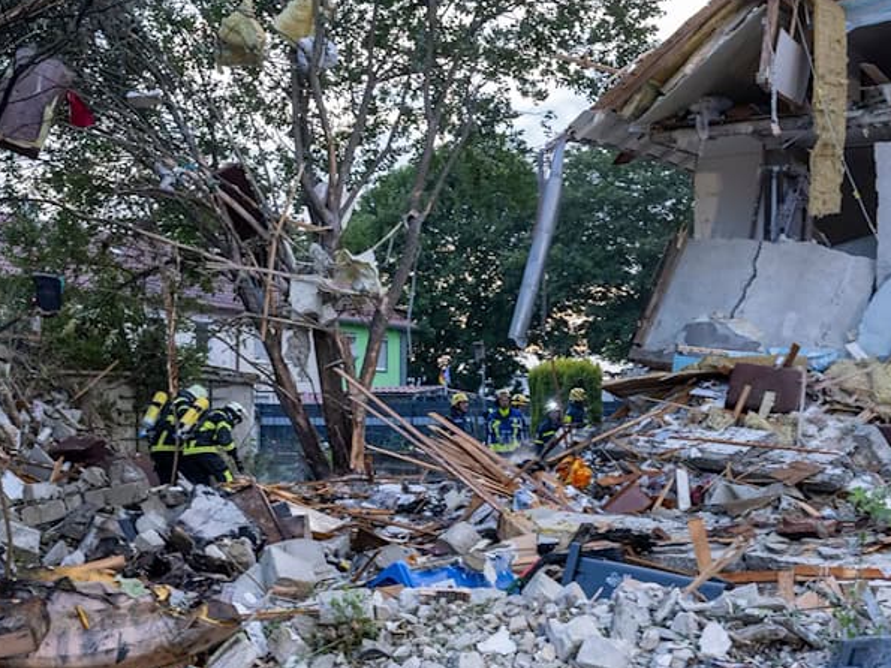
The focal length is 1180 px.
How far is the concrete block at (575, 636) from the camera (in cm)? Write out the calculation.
Opposite edges: (546, 632), (599, 632)
Actual size ≈ 23.3 cm
Apparent size = 599 - 546 = 53 px
Depth = focal length * actual size / apparent size = 1180 * 23.3 / 53 = 518.8 cm
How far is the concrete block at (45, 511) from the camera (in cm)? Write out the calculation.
Opposite edges: (19, 518), (66, 507)
Actual size ≈ 33.0 cm
Apparent size = sqrt((66 - 19)^2 + (518 - 507)^2) = 48 px
Depth = focal length * actual size / apparent size = 1180 * 33.0 / 48 = 811.2 cm
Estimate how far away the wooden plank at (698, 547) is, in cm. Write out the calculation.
Opposite edges: (693, 516), (706, 568)
Actual size ≈ 31.3 cm
Apparent size = sqrt((706 - 693)^2 + (568 - 516)^2) = 54 px
Depth = focal length * actual size / apparent size = 1180 * 31.3 / 54 = 684.0 cm
